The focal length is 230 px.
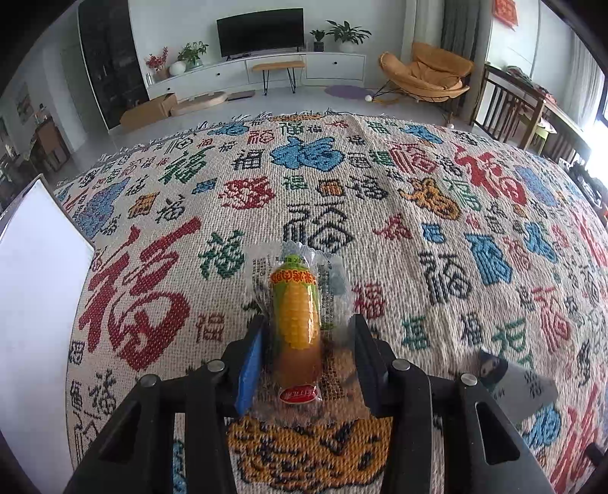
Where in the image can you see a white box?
(34, 304)

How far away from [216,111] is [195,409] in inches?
87.42

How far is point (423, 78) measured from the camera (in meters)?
1.242

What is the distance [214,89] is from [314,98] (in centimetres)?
111.0

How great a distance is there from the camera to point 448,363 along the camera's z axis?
0.108 meters

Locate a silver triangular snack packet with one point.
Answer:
[521,388]

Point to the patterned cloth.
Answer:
(380,213)

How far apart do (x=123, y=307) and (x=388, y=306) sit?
0.182 metres

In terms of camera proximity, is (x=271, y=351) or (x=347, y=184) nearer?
(x=271, y=351)

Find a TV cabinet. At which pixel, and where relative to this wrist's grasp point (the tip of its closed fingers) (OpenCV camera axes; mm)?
(222,75), offset (-867, -1924, 1574)

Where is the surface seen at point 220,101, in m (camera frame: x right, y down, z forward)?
(-0.829, -1.521, 1.734)

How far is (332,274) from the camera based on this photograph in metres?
0.143

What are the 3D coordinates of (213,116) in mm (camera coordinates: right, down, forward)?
(-786, -1219, 1578)

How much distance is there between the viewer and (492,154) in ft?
0.825

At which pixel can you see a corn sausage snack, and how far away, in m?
(295, 323), 0.105 m

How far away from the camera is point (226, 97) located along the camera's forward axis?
5.878 ft

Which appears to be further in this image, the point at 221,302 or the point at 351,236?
the point at 351,236

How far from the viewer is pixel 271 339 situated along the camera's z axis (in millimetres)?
110

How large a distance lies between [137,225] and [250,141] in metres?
0.155

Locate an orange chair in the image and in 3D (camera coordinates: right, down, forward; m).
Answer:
(426,76), at (0.938, -1.460, 1.231)

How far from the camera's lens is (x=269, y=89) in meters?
1.872

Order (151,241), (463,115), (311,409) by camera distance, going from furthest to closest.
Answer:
(463,115)
(151,241)
(311,409)

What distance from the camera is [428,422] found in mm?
48
